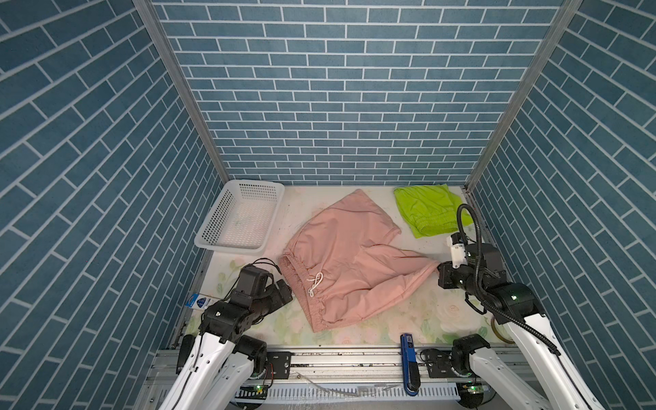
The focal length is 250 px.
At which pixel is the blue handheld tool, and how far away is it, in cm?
(407, 341), 76.5 cm
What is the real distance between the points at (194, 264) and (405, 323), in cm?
81.7
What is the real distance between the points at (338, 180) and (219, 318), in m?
0.88
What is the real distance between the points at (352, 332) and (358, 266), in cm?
22.9
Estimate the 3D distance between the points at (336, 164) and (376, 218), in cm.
31.8
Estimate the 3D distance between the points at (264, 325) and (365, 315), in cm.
33.7
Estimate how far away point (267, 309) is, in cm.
65.4
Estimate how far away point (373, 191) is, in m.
1.25
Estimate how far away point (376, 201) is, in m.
1.19
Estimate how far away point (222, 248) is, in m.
0.91
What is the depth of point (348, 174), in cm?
124.1
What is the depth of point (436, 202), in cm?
113.6
